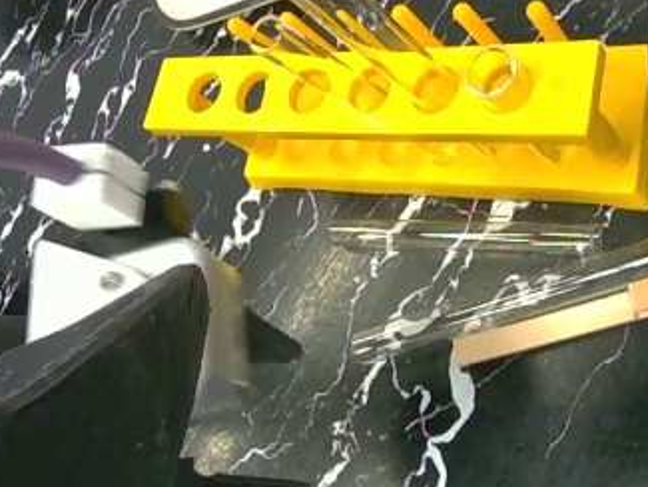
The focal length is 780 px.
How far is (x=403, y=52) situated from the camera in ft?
1.025

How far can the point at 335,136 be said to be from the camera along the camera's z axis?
34.0 centimetres

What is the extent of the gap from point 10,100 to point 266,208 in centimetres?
29.0

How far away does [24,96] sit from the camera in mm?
635

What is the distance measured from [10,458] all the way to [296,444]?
0.338m

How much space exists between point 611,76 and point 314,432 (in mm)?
230

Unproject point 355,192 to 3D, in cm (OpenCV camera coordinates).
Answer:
(1.9, -2.8, 43.4)

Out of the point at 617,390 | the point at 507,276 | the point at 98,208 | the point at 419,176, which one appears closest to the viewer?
the point at 98,208

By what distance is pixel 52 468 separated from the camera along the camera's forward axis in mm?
97

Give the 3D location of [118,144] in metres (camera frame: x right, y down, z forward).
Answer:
(-0.139, -0.069, 0.558)

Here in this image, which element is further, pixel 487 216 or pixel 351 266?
pixel 351 266

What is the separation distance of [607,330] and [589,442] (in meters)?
0.048

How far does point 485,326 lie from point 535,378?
35 mm

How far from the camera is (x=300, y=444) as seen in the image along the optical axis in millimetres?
414

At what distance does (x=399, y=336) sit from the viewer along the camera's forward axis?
0.396 m

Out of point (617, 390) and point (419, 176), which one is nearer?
point (617, 390)

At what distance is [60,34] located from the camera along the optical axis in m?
0.631

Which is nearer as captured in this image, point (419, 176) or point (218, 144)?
point (419, 176)

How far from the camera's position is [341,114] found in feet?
1.098

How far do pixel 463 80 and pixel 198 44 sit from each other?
28.3 centimetres

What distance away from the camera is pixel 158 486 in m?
0.131

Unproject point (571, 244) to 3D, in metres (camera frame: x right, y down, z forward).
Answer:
(0.116, 0.001, 0.355)

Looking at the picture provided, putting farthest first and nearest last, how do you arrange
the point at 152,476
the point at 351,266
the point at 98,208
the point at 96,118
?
the point at 96,118 → the point at 351,266 → the point at 98,208 → the point at 152,476
